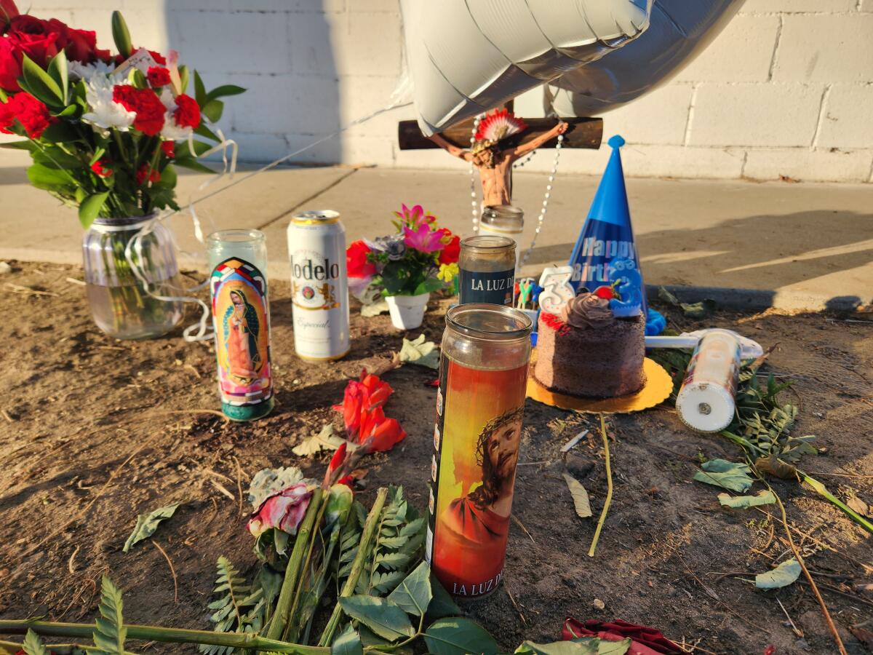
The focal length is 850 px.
**Width of the chocolate cake located at <590, 350> please. Answer in m.**
0.127 m

**How wide should I open the fingers to get around the glass jar vase located at <122, 282>? Answer in m.**
0.123 m

**camera to the crucifix figure of jesus located at <497, 162> distance pls
Answer in m.**
1.210 m

**How far from the wooden crucifix located at <505, 148> is the artificial flower bouquet located at <405, 265>? Answer in m.**
0.222 m

